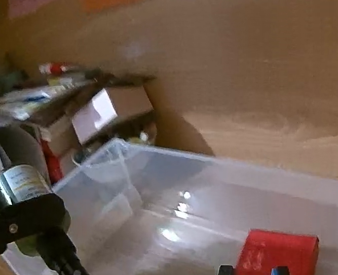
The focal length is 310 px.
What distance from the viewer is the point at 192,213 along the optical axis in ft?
1.004

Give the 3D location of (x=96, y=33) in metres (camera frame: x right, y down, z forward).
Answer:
(-0.102, -0.140, 0.399)

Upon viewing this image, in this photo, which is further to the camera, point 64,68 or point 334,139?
point 64,68

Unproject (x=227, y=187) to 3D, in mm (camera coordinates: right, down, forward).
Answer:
(49, 42, 257)

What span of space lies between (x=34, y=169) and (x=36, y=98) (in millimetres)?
178

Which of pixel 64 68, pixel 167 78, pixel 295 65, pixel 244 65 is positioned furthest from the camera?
pixel 64 68

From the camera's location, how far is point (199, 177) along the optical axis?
0.889 ft

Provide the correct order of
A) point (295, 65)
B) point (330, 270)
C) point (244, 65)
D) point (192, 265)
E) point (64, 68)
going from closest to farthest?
1. point (330, 270)
2. point (192, 265)
3. point (295, 65)
4. point (244, 65)
5. point (64, 68)

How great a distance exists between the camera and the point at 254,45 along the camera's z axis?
0.301 m

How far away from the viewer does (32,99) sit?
354 millimetres

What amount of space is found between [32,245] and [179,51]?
0.257 m

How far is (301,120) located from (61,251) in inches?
10.22

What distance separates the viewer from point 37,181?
0.635 ft

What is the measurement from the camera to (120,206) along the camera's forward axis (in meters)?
0.328

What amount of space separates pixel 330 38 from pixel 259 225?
187 millimetres

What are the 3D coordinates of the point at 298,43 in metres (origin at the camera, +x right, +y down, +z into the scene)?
(0.118, -0.095, 0.275)

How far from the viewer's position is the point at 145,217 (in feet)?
1.069

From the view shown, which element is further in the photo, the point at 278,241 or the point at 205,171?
the point at 205,171

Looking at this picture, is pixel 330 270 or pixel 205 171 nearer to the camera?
pixel 330 270

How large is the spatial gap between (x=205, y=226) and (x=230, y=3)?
0.223 metres

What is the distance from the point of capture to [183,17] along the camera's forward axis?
0.327m

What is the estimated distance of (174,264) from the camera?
260mm

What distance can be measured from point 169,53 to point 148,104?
0.071 m
